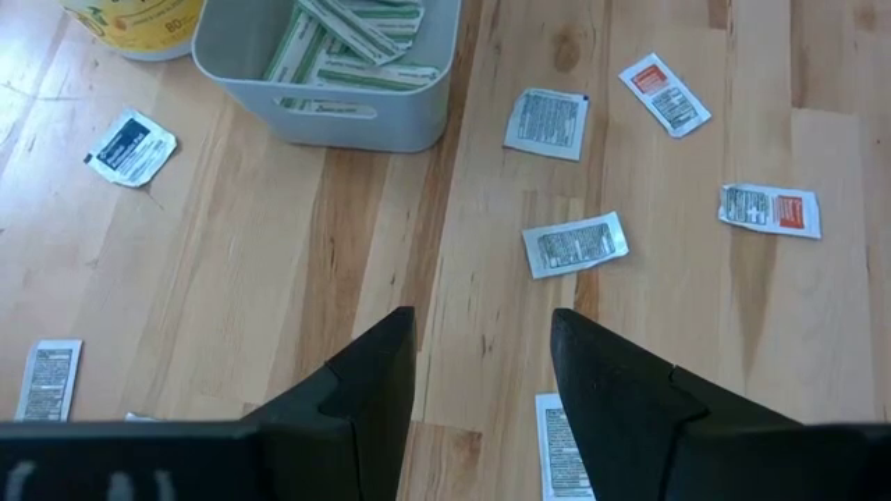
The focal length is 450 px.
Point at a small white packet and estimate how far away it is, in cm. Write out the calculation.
Location: (650, 81)
Endpoints: (636, 63), (694, 128)
Size in pixels = √((694 - 636)² + (128 - 63)²) = 87 px
Physical size ≈ 6.1 cm
Depth = focal length · physical size / size in pixels = 450 · 6.1 / 87 = 31.6 cm
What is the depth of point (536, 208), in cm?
29.3
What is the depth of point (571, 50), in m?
0.320
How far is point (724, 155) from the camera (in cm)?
29.7
